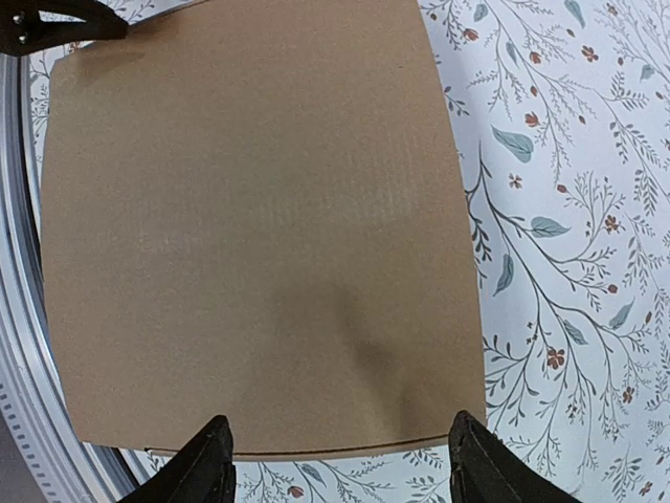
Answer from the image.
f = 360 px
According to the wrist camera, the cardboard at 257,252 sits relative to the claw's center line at 0.020 meters up.
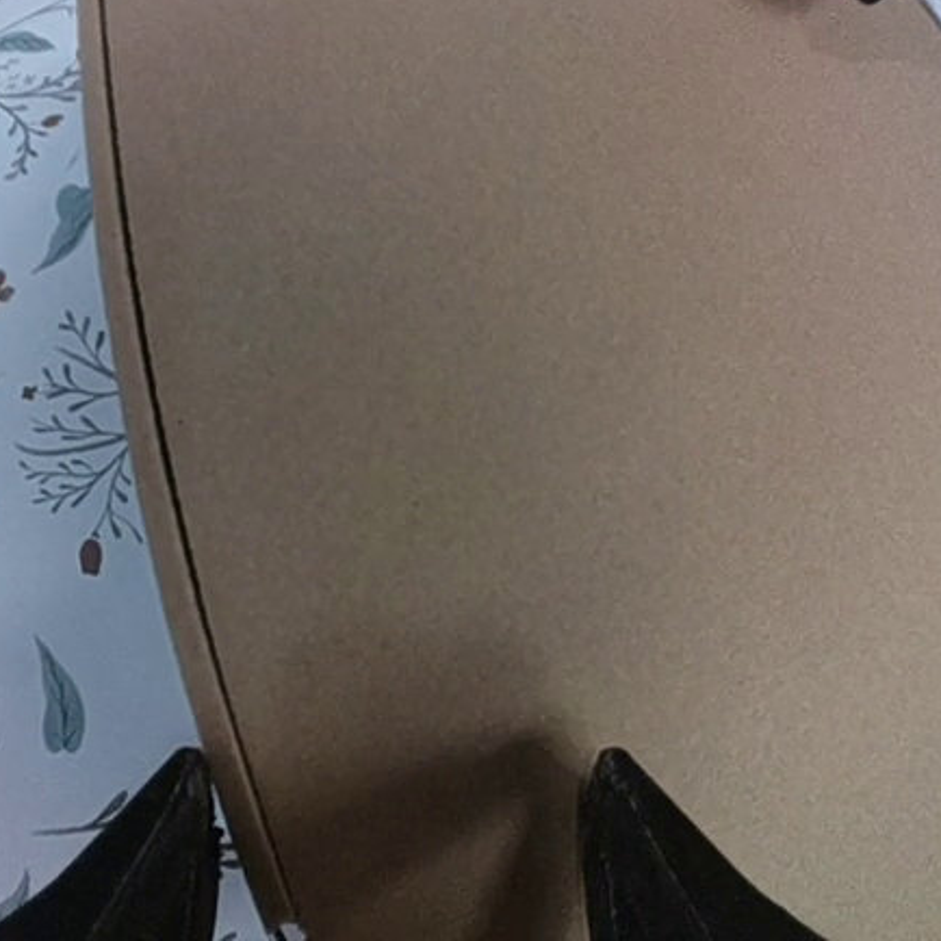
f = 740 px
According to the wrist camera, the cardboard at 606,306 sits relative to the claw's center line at 0.052 meters up.
